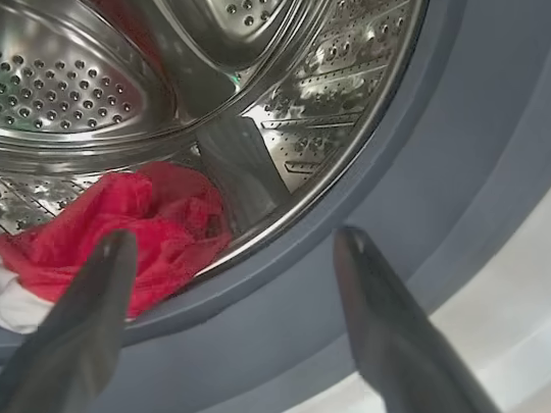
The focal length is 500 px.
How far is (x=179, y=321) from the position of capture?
0.247 metres

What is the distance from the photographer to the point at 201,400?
21.8 cm

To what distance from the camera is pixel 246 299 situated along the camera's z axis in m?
0.244

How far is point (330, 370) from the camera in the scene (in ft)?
0.694

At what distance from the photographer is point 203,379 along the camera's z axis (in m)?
0.224

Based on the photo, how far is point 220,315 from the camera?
0.243 meters

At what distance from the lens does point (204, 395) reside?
0.720 feet
